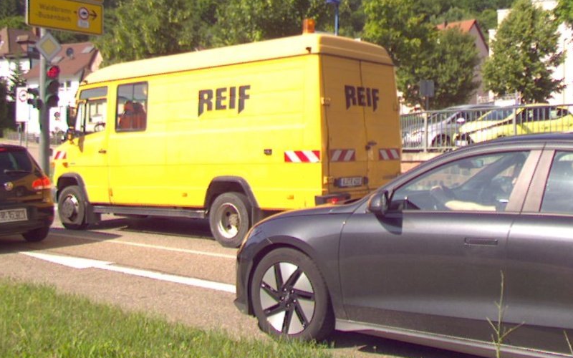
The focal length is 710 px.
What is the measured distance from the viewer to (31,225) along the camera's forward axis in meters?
9.86

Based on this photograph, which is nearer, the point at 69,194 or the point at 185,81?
the point at 185,81

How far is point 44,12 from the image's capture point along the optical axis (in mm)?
19045

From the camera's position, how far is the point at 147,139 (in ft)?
35.5

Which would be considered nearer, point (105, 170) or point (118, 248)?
point (118, 248)

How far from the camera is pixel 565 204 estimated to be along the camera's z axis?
12.7 ft

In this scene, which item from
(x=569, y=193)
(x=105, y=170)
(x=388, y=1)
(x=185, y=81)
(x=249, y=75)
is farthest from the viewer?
(x=388, y=1)

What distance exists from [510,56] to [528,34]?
1.48 meters

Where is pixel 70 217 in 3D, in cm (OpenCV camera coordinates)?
(-358, 60, 1206)

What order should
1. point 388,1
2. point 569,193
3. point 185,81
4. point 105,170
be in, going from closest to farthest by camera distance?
point 569,193, point 185,81, point 105,170, point 388,1

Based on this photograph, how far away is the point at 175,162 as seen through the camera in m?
10.5

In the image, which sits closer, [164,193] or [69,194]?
[164,193]

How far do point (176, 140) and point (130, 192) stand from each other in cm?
131

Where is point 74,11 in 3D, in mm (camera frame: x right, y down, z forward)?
(-5882, -4515, 19693)

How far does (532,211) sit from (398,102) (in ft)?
20.8

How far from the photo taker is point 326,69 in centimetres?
892

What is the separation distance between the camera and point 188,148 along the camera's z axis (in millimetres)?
10237

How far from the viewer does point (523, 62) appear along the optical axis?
1506 inches

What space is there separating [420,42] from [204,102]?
18448mm

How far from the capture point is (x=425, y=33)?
26.9m

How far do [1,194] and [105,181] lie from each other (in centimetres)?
200

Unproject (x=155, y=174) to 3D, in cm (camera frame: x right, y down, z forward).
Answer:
(-195, -8, 1074)

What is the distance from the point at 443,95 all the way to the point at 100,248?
4422 cm
